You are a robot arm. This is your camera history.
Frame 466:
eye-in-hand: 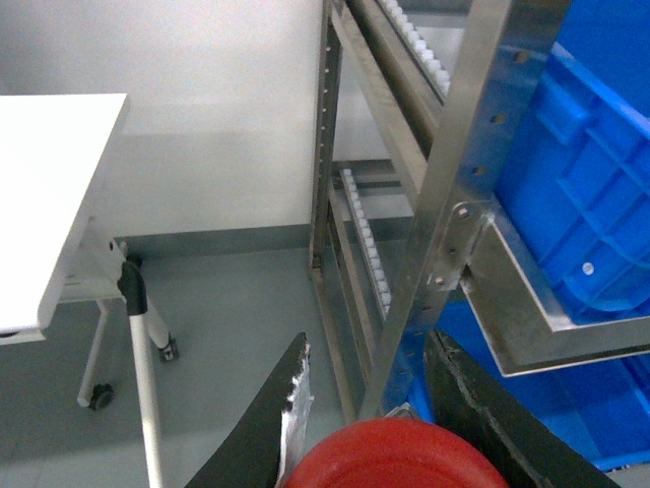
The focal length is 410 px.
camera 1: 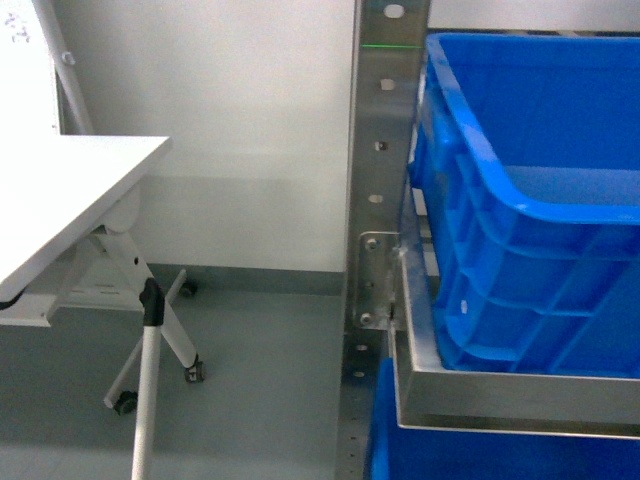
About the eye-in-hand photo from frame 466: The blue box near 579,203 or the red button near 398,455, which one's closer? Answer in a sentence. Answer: It's the red button.
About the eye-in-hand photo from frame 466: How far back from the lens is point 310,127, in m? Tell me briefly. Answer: About 1.146 meters.
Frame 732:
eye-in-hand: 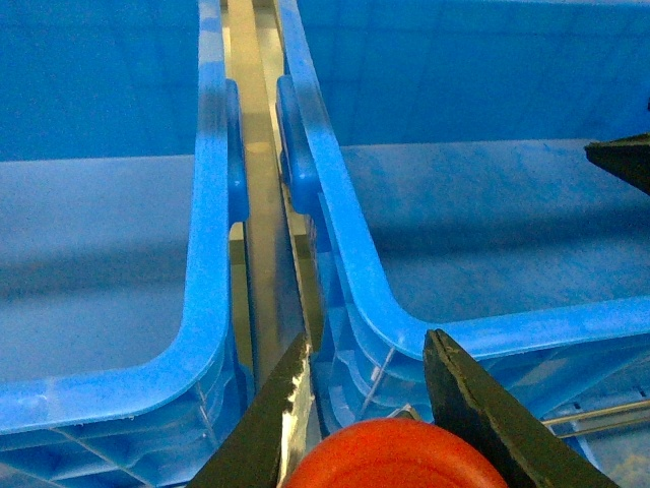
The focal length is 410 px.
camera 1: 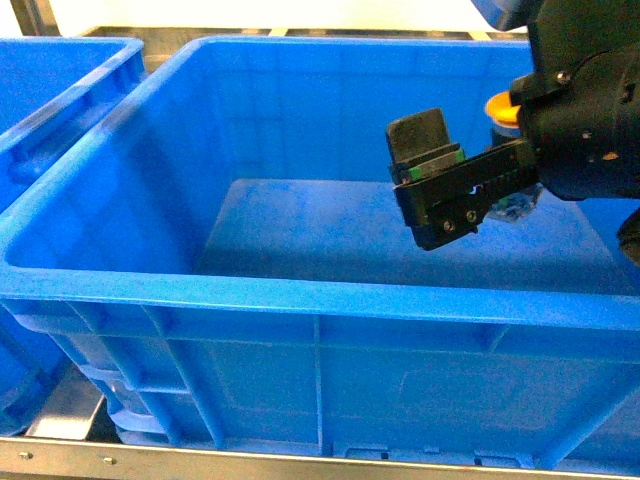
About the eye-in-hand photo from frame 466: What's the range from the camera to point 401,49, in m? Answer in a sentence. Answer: It's roughly 0.625 meters from the lens.
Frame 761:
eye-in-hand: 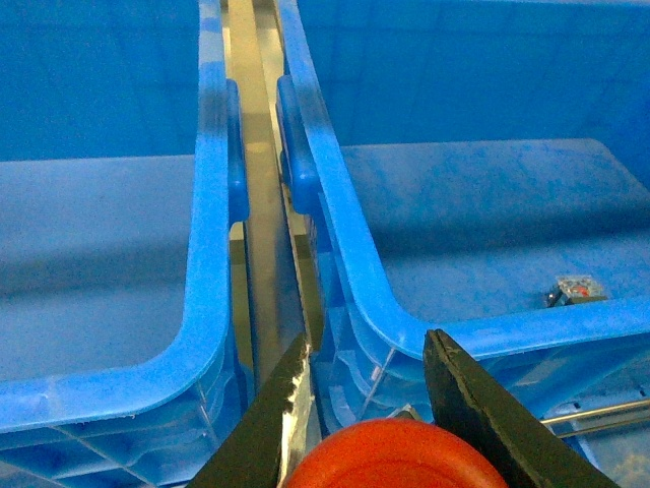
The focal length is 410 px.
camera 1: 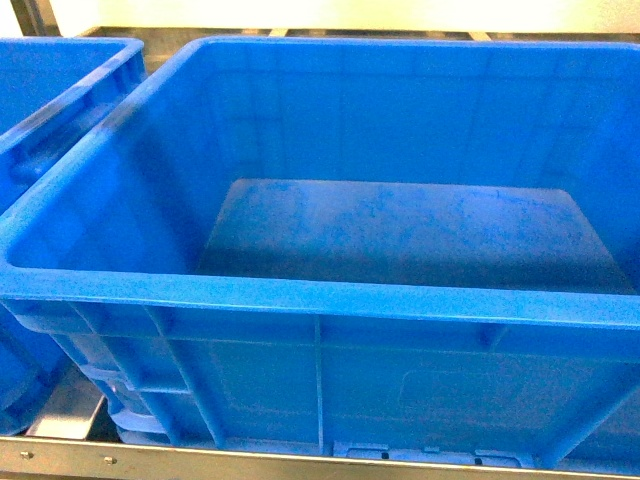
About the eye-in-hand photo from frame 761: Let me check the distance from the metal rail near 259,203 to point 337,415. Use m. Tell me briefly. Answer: ~0.209 meters
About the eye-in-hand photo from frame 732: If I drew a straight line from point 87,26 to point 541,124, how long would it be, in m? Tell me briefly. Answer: Close to 0.467 meters.
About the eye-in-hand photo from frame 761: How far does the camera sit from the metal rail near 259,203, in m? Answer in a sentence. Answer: The metal rail near 259,203 sits about 0.381 meters away.
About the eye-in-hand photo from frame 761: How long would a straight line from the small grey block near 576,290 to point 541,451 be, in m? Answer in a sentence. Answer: That's roughly 0.315 meters.
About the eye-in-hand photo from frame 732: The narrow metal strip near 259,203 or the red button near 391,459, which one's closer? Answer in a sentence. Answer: Pretty sure it's the red button.
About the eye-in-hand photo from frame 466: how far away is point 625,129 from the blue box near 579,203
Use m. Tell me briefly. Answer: Straight line: 0.064 meters.
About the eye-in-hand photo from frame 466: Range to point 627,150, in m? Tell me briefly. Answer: Close to 0.284 meters.
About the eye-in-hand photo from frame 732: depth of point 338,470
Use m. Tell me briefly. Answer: 0.063 meters, roughly.
